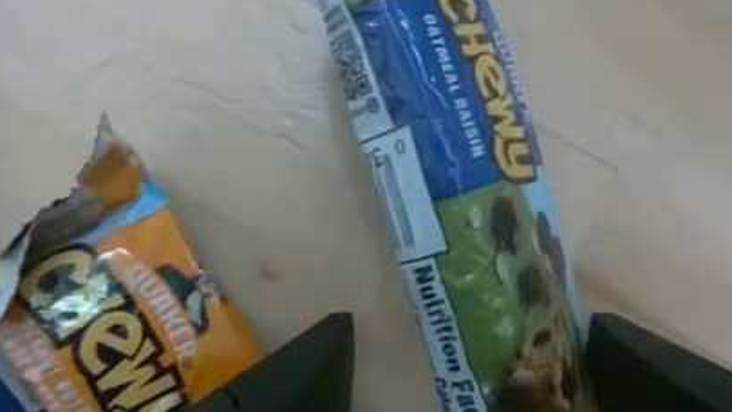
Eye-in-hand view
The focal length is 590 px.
Q1. For the blue-and-green bar @ 469,252 to have a smaller x coordinate than the orange bar @ 109,333, which way must the x-axis increase across the image: right or left?
A1. Left

Q2. For the orange bar @ 109,333 to be kept by the crop, which half of the frame should be trimmed off, left or right?
A2. Right

